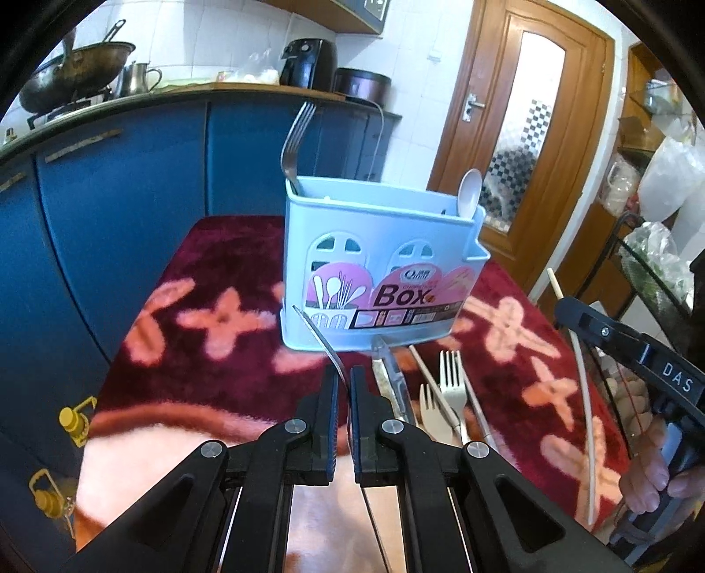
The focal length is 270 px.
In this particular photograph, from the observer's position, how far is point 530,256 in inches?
53.35

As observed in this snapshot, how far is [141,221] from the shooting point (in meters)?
0.416

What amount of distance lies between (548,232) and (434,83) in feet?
3.516

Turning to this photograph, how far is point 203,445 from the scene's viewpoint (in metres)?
0.065

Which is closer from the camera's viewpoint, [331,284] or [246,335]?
[331,284]

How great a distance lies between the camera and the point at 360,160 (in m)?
1.181

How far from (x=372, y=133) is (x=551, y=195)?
103.8 cm

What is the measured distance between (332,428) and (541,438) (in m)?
0.241

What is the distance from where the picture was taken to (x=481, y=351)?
277 millimetres

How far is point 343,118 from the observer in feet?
2.886

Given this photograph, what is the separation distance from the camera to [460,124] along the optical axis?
1.163 metres

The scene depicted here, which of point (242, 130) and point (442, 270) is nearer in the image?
point (442, 270)

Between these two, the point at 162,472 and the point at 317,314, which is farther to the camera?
the point at 317,314

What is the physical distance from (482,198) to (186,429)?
1655 millimetres

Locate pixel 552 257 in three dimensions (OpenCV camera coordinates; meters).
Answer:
(1.231, -0.266, 1.277)

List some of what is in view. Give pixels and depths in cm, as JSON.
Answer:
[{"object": "knife", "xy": [390, 370], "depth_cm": 22.5}, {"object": "metal fork", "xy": [296, 137], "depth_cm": 17.3}, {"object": "red flowered cloth", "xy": [212, 273], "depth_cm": 30.6}, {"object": "white plastic fork", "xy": [452, 379], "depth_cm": 22.5}, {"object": "beige fork", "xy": [430, 410], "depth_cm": 20.7}, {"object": "light blue utensil box", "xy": [379, 269], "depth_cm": 20.1}]

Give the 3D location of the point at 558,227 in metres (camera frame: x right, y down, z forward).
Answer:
(1.223, -0.427, 1.176)

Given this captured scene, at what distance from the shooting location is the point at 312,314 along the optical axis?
222 millimetres
